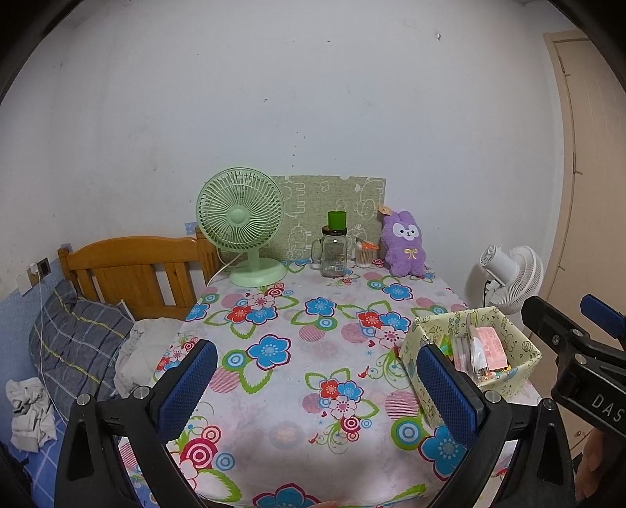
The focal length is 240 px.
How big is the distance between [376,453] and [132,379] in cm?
56.8

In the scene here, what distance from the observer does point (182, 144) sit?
61.7 cm

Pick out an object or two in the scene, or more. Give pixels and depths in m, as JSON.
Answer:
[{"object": "wooden-headboard bed", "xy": [129, 270], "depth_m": 0.751}]

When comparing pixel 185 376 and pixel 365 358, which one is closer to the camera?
pixel 185 376

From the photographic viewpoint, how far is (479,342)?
29.9cm

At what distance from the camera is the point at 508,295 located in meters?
0.68

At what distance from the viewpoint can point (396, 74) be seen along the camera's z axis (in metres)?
0.56

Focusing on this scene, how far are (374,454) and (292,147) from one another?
76.3 centimetres

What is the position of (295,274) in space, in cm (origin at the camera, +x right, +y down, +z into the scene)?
(-5.8, 0.6, 71.5)

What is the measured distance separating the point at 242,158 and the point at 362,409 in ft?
2.37

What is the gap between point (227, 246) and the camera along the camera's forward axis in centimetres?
57.2

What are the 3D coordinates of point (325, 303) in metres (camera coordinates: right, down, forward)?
(0.023, 0.073, 0.570)

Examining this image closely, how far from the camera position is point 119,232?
71.1cm

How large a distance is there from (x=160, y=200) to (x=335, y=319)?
705 millimetres

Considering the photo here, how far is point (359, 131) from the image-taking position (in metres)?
0.65

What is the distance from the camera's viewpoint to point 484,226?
80.2 centimetres

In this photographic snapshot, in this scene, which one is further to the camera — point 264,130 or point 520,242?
point 520,242

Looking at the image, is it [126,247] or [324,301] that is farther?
[126,247]
